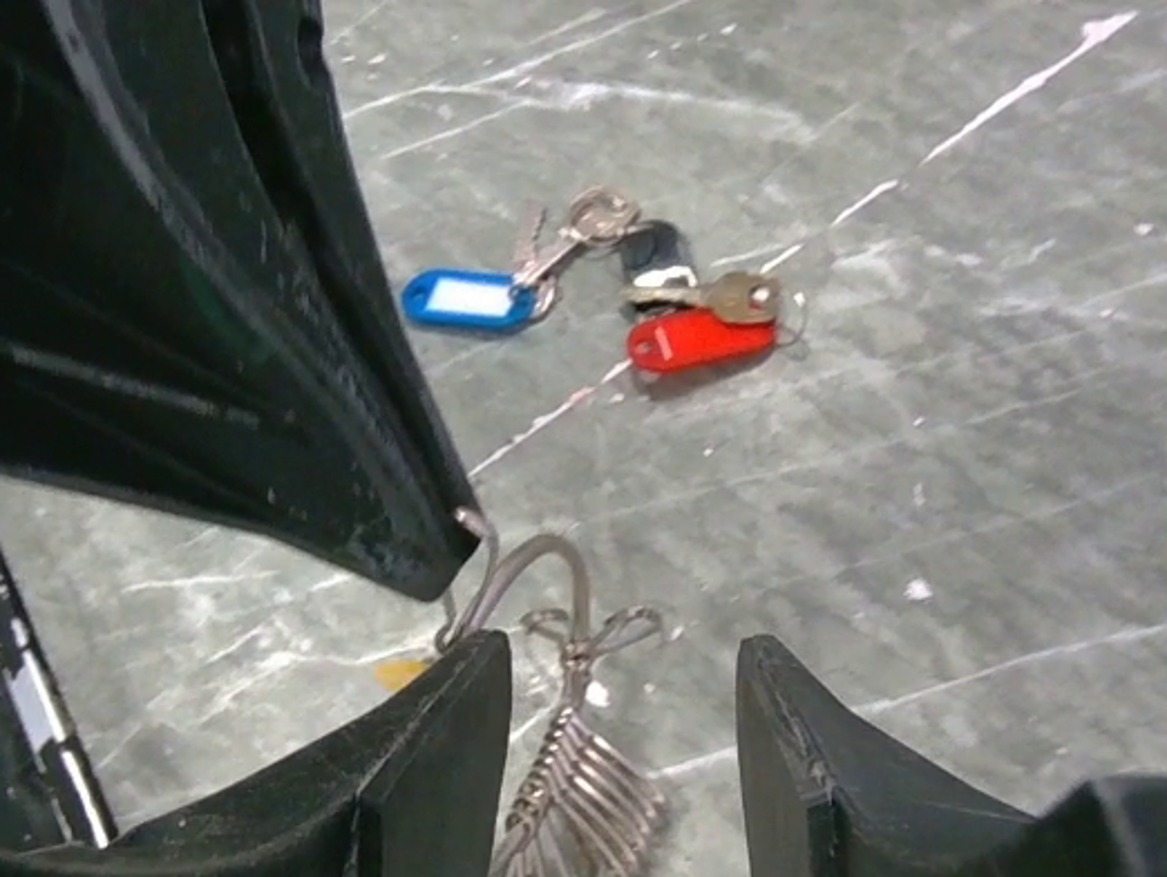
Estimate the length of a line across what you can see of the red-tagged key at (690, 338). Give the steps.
True size ≈ 4.7 cm
Opposite edges: (630, 350), (775, 322)
Size in pixels = sqrt((775 - 630)^2 + (350 - 322)^2) = 148 px
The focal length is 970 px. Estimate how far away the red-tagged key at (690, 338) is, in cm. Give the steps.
Depth = focal length * true size / size in pixels = 970 * 4.7 / 148 = 30.8 cm
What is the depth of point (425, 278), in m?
0.34
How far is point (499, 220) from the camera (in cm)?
34.9
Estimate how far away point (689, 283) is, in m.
0.32
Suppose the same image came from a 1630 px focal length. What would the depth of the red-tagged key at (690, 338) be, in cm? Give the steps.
Depth = focal length * true size / size in pixels = 1630 * 4.7 / 148 = 51.8 cm
